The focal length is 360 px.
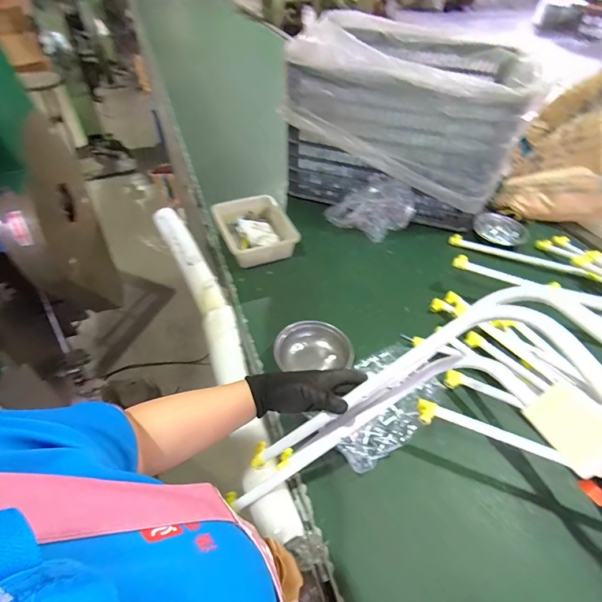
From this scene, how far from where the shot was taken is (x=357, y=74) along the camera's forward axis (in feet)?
2.776

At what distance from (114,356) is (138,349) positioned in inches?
4.33

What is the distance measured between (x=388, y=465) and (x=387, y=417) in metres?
0.081

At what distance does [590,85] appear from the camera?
1.076m

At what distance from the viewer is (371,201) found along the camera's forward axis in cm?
100.5

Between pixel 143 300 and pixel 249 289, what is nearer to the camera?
pixel 249 289

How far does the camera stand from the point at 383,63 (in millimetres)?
818

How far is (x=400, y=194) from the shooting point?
100.7 centimetres

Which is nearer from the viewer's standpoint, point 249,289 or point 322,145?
point 249,289

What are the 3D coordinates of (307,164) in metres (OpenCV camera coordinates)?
(0.018, -0.415, 1.104)

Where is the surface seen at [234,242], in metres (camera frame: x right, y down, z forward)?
(-0.170, -0.151, 0.935)

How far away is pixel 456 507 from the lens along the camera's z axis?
0.568 m

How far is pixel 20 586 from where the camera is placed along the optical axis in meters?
0.135

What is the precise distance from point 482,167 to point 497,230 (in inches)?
8.56

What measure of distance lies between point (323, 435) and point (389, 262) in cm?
58.4

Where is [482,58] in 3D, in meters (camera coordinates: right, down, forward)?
(0.543, -0.726, 1.087)

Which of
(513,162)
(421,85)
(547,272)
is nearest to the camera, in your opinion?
(421,85)

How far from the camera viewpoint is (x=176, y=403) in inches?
17.59

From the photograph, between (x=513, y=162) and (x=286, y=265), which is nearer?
(x=286, y=265)

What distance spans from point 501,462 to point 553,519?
98 millimetres

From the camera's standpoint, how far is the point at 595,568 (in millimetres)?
517

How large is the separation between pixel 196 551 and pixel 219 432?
0.837 ft

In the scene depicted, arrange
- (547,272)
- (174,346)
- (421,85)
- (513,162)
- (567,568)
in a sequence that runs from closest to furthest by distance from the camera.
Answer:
(567,568)
(421,85)
(547,272)
(513,162)
(174,346)
